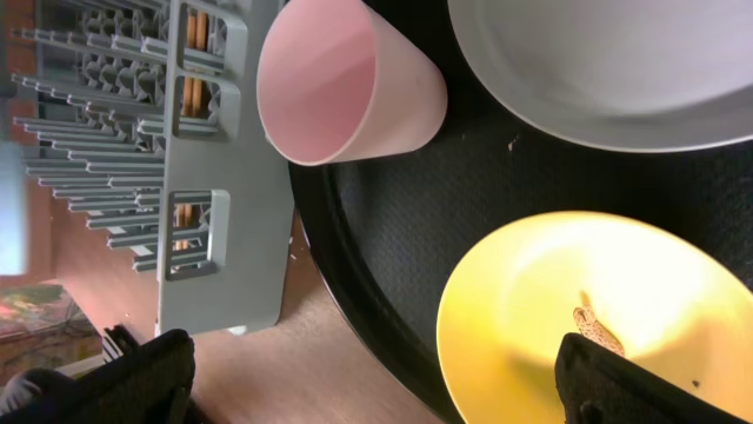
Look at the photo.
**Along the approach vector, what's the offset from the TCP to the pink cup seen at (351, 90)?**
15 centimetres

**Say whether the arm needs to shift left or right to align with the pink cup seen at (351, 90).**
Left

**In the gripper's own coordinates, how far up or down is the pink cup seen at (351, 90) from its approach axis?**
Up by 4 centimetres

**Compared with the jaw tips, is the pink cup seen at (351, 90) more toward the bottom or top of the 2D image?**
Top

